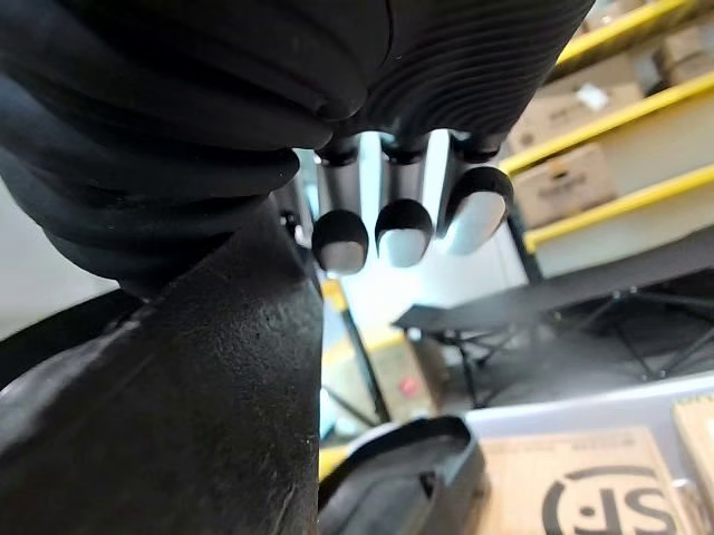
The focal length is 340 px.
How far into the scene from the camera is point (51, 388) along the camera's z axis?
0.046m

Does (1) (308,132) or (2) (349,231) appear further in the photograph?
(2) (349,231)

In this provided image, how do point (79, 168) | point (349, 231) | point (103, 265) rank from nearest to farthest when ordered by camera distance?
point (79, 168) → point (103, 265) → point (349, 231)

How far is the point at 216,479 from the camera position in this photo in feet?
0.229

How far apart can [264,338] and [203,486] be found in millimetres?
31

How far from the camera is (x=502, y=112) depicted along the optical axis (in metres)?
0.081

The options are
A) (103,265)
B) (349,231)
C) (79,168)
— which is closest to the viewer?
(79,168)

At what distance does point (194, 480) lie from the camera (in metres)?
0.065

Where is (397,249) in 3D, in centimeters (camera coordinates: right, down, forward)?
(1.6, -1.1, 11.4)

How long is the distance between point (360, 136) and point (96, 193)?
0.074 meters

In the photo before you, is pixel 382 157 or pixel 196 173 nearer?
pixel 196 173

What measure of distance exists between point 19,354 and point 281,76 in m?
0.134

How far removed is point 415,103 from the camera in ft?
0.261

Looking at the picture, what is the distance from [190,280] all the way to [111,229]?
18mm

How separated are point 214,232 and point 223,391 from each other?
1.34 inches

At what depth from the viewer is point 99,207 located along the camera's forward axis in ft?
0.198

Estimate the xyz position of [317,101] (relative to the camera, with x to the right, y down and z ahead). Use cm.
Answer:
(-0.6, -3.3, 6.2)

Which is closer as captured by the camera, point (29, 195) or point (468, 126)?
point (29, 195)

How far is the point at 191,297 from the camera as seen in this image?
64 mm

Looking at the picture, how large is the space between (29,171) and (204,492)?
0.215ft

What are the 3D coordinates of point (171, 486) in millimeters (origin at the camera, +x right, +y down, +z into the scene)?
(-32, 37, 61)

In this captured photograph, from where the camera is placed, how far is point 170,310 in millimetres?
60

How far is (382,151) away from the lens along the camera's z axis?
0.350 feet
